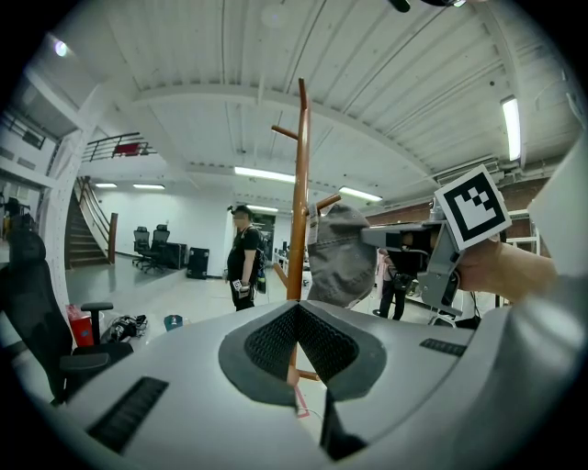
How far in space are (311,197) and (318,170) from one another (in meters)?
1.540

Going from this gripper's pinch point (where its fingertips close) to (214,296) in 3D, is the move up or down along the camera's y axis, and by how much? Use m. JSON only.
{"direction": "down", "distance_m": 1.252}

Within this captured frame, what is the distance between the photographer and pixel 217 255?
3.836 meters

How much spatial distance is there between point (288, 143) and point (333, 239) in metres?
2.411

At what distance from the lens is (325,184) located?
354.8 cm

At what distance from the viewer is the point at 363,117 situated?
1385 mm

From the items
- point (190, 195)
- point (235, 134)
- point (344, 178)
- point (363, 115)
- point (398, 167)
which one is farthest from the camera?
point (190, 195)

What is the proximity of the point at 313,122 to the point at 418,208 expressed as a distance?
3466 mm

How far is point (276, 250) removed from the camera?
5.334 metres

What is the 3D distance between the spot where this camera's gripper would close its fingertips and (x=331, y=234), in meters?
0.137

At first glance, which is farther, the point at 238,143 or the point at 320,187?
the point at 320,187

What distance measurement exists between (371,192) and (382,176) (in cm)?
92.4

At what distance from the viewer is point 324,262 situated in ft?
0.735

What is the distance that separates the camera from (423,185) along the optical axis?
8.649 feet

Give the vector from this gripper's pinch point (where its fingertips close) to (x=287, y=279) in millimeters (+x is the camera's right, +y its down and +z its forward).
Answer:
(-28, 46, 183)

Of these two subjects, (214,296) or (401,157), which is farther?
(214,296)

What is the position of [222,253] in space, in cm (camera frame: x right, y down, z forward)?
(-223.1, 60.0, 389.4)

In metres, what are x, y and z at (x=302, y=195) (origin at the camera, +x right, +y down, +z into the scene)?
(0.013, -0.085, 0.294)

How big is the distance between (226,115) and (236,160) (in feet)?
3.953

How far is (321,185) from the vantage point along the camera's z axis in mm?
3585

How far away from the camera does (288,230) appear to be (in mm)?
5472

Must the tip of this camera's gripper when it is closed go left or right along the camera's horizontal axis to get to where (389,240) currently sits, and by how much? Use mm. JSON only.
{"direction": "right", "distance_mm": 115}

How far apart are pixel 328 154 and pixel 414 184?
2.374 meters

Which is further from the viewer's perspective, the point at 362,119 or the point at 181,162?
the point at 181,162

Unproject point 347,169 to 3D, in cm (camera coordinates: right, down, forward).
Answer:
(108.4, -137.5, 269.0)

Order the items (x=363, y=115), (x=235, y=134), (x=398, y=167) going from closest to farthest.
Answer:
1. (x=363, y=115)
2. (x=235, y=134)
3. (x=398, y=167)

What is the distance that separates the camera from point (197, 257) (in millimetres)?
3523
